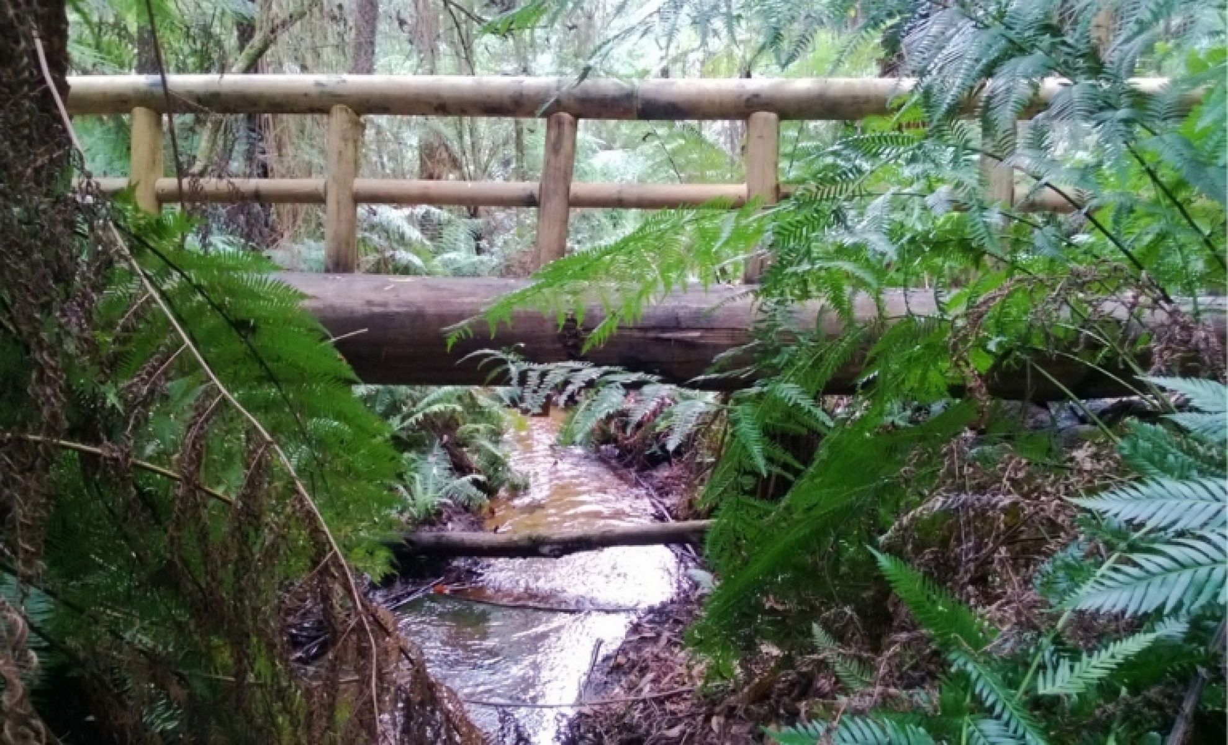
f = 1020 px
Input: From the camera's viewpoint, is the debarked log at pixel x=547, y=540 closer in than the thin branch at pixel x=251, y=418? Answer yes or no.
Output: no
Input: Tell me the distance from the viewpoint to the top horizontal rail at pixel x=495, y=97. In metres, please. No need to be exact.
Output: The depth is 4.16 m.
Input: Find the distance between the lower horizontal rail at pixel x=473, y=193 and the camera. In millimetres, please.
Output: Around 4524 mm.
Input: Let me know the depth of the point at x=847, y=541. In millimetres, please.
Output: Close to 2478 mm.
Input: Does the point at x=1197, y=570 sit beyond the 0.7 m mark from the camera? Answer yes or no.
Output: yes
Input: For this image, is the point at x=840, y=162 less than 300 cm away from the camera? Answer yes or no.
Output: yes
